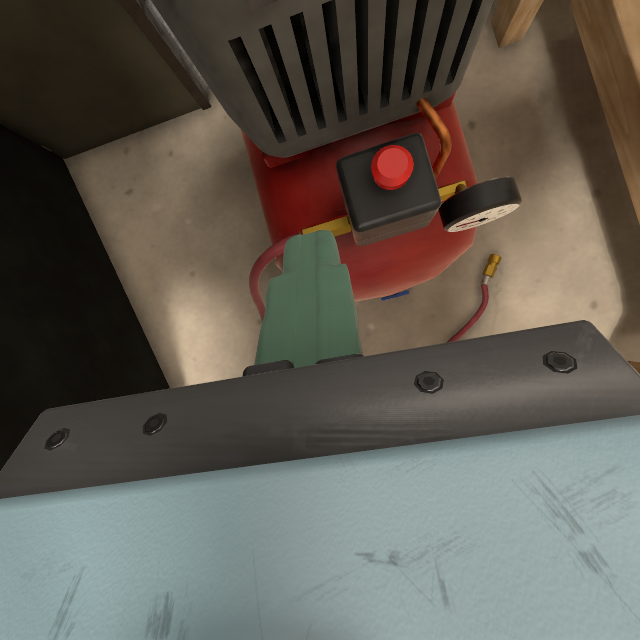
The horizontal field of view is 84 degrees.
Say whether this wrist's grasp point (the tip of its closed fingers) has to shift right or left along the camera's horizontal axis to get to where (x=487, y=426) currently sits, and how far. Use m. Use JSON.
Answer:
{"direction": "right", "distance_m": 0.027}

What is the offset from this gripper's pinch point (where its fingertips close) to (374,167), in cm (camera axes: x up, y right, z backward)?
(7.4, 3.9, -8.7)

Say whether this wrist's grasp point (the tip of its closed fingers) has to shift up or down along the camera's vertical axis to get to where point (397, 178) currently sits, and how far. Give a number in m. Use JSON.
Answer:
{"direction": "up", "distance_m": 0.065}

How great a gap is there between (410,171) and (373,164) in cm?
2.5

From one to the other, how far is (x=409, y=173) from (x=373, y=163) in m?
0.025

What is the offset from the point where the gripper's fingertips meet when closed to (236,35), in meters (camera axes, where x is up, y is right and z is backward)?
(0.136, -0.045, -0.054)

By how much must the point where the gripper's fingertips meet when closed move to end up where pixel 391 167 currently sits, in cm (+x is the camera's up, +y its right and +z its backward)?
(7.3, 5.0, -8.4)

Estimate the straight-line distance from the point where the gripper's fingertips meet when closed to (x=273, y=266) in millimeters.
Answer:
651

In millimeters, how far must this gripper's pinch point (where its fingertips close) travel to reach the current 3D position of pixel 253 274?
258

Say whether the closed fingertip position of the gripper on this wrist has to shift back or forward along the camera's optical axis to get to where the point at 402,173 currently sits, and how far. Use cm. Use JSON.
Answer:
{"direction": "forward", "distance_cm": 8.3}

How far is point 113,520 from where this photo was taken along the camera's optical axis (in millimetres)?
53

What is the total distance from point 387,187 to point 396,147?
0.083ft

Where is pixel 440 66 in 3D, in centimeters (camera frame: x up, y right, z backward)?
(20.0, 9.5, -27.9)

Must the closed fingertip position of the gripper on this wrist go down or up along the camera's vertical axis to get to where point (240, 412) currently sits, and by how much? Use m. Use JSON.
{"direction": "down", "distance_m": 0.045}

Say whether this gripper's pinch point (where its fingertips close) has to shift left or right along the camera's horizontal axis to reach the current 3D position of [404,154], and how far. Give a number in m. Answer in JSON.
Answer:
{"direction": "right", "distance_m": 0.058}

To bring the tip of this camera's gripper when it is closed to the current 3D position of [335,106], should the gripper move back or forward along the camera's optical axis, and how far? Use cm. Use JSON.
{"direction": "forward", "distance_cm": 14.3}

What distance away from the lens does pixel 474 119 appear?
0.732 m

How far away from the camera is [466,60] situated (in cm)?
28.6

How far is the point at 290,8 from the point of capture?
0.644 feet

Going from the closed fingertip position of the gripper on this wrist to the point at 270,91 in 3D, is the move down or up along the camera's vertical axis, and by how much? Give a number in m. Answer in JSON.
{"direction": "up", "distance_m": 0.137}
